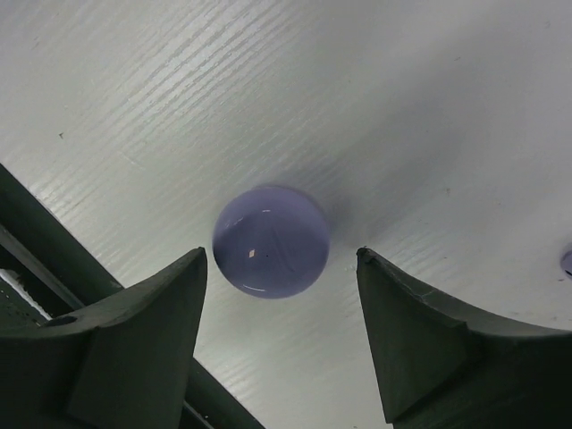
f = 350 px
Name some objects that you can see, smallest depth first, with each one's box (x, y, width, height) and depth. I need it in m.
- purple round object: [213, 187, 117, 112]; 0.134 m
- purple round object: [560, 251, 12, 28]; 0.151 m

